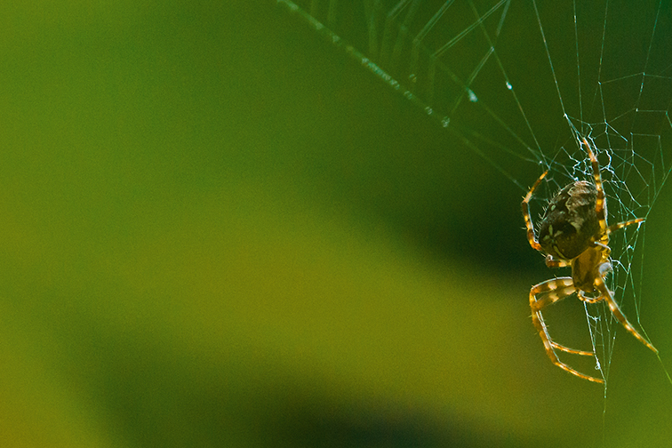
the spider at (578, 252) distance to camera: 9 cm
